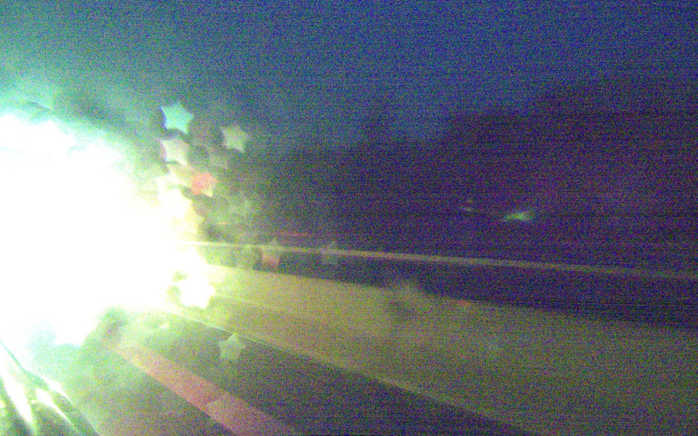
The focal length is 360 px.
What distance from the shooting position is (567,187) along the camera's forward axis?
2681cm

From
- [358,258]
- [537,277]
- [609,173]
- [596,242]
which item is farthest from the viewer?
[609,173]

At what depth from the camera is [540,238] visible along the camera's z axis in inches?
749

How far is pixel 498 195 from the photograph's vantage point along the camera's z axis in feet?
107

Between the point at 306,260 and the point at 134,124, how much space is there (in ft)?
18.1

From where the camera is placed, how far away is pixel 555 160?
2555 centimetres

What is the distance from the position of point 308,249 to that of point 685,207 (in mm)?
30522

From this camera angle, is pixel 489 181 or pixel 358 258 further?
pixel 489 181

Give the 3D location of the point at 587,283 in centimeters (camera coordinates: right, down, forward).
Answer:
(263, 70, 391)

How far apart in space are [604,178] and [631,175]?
1802mm

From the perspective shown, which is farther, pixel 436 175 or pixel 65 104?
pixel 436 175

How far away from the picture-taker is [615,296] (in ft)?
12.3

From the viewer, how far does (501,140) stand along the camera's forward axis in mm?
30597

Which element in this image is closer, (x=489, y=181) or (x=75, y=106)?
(x=75, y=106)

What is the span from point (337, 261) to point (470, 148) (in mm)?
30021

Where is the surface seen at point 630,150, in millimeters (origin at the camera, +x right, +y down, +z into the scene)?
(20305, -4519, 25646)

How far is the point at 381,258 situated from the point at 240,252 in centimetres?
389

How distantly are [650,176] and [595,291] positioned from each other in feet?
93.6

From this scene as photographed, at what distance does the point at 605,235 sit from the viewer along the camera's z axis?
20.7 meters

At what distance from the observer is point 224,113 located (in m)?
1.81

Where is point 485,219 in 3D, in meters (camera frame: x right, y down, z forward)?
(12.77, 0.25, 32.72)

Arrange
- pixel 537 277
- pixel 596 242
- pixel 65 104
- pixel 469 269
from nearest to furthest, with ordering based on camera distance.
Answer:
pixel 65 104
pixel 537 277
pixel 469 269
pixel 596 242

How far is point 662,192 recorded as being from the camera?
86.7ft
